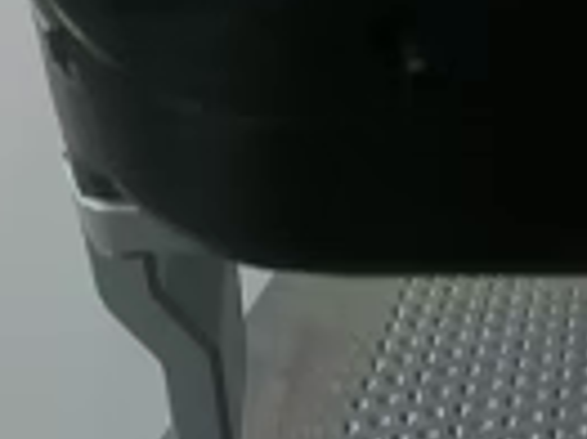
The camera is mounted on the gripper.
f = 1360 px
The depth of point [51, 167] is 132.6 cm.
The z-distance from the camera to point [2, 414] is 144.1 cm.
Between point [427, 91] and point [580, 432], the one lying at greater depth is point [580, 432].
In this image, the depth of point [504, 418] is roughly 55.3 cm.
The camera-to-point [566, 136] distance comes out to 8.5 cm.
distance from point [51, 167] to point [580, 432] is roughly 85.8 cm
